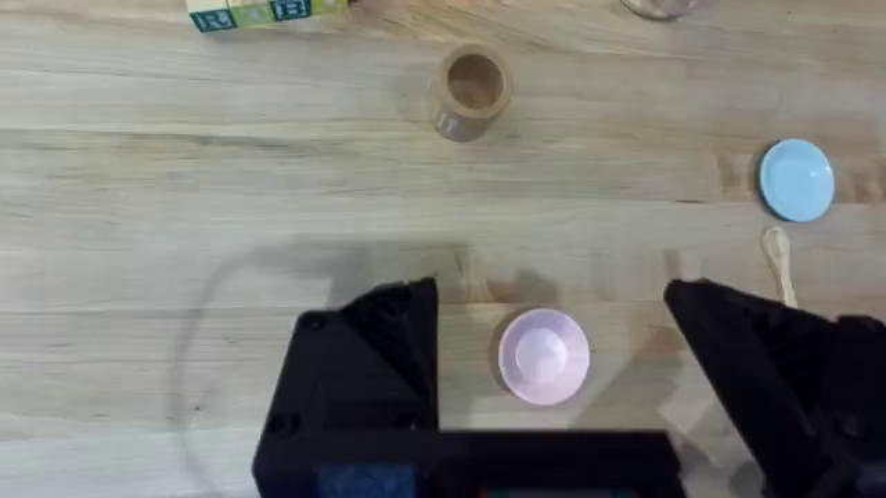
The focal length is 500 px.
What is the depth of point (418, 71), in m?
0.44
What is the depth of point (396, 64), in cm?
43.3
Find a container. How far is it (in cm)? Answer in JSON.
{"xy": [472, 85], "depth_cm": 41.7}
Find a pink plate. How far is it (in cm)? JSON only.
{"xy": [544, 356], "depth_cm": 42.8}
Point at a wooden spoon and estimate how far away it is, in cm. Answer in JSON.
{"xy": [780, 260], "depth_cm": 47.5}
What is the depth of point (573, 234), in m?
0.45
